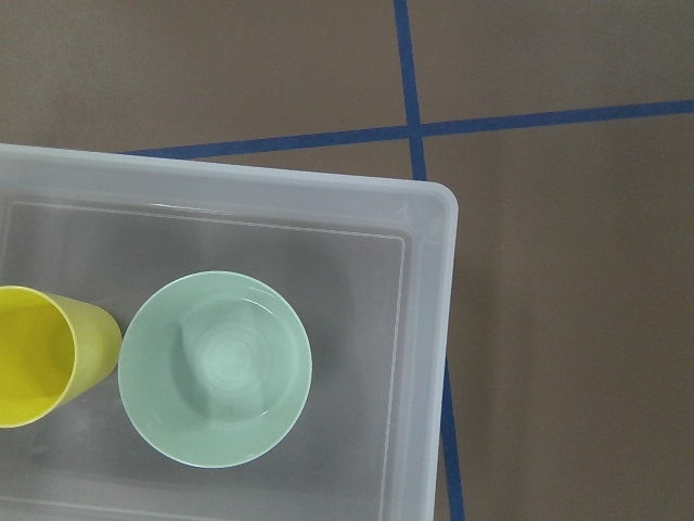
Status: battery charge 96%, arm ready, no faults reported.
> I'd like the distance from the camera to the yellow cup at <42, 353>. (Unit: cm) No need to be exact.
34
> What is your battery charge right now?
My battery charge is 96%.
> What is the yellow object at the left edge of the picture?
A cup
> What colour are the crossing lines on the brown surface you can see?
The crossing lines are blue.
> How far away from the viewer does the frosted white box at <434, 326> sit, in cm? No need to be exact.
27
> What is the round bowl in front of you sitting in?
A frosted plastic box
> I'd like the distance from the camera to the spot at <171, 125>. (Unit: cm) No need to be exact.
37
